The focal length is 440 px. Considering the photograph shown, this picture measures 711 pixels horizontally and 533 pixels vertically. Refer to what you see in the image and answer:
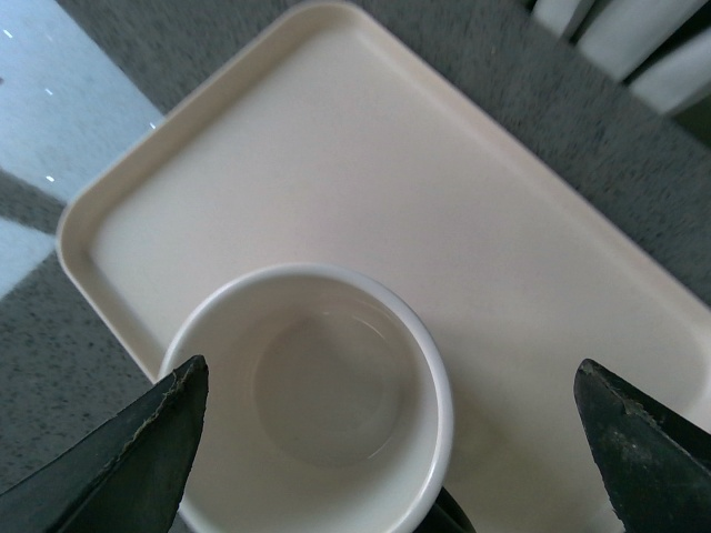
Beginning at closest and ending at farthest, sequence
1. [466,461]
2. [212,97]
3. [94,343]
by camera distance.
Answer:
[466,461] → [94,343] → [212,97]

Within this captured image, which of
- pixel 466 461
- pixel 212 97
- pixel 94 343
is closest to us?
pixel 466 461

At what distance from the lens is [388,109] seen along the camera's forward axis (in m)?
0.252

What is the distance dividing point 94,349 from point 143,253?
56mm

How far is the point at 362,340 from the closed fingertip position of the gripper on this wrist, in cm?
12.4

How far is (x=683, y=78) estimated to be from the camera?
22.5 cm

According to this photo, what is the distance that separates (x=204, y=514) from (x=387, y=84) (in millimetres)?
228

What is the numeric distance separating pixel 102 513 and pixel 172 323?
0.176 m

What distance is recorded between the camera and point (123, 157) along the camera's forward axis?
0.800 ft

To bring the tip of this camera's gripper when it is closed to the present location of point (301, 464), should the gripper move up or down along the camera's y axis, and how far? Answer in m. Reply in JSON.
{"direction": "down", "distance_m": 0.068}

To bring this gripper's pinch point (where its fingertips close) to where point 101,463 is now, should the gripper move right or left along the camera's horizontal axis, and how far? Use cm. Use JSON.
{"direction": "left", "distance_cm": 4.6}

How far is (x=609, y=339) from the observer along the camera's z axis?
0.721 ft

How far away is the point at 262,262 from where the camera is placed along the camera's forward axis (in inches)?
9.25

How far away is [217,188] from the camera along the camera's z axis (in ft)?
0.805

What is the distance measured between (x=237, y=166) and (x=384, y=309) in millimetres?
145

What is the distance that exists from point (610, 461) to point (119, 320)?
225mm

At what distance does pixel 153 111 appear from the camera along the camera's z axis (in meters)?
0.259

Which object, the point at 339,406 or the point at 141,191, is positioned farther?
the point at 141,191

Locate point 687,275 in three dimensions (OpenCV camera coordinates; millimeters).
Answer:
(171, 2, 226)

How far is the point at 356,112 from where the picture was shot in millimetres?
252

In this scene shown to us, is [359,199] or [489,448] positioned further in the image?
[359,199]

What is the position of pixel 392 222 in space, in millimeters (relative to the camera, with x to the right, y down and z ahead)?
(20, -26, 237)

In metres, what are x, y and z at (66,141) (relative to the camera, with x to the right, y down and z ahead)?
(-0.170, -0.076, 0.257)

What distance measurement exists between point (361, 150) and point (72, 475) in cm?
21.2

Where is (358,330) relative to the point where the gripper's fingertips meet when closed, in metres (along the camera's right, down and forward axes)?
(-0.007, 0.007, 0.124)

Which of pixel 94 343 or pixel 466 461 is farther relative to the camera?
pixel 94 343

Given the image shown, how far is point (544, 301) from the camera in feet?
0.738
